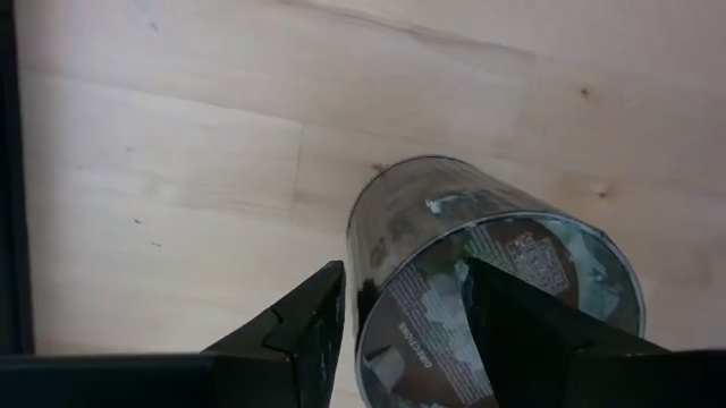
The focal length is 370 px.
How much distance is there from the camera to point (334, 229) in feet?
0.560

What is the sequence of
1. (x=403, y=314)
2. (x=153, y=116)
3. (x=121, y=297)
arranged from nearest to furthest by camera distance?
(x=403, y=314) → (x=153, y=116) → (x=121, y=297)

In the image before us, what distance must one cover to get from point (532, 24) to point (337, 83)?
0.082 m

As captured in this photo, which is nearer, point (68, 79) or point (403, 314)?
point (403, 314)

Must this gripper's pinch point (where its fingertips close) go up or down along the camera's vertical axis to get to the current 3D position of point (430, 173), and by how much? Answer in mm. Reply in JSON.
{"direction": "up", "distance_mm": 32}

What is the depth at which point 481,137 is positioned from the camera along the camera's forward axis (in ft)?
0.525

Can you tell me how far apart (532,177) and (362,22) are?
10.0 cm

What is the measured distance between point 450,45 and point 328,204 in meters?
0.084

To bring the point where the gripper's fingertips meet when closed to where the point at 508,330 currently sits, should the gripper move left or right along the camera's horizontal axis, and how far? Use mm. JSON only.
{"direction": "right", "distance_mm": 20}

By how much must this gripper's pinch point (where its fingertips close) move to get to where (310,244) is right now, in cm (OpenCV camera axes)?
(-3.6, -0.2, 6.3)

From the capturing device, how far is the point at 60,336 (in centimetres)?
18.3

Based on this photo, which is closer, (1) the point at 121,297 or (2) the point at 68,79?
(2) the point at 68,79

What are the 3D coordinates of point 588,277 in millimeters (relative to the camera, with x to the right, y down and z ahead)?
(65, 20, 106)

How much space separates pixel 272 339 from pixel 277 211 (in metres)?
0.110

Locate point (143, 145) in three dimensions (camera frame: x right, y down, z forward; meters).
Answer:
(-0.095, -0.027, 0.156)

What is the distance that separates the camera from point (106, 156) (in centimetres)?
15.7

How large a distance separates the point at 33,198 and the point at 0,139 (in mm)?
29

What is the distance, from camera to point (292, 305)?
0.075m

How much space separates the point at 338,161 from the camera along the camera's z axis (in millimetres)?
161

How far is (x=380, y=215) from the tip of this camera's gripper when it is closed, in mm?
27

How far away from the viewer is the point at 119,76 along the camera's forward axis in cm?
14.7

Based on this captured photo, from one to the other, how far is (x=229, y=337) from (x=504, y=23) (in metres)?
0.150

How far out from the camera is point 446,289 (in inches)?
4.07

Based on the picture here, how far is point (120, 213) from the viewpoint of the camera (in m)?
0.165

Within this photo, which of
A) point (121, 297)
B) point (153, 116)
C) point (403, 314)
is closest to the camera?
point (403, 314)

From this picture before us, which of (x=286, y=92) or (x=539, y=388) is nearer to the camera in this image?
(x=539, y=388)

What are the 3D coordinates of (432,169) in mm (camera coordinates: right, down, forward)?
(27, -16, 150)
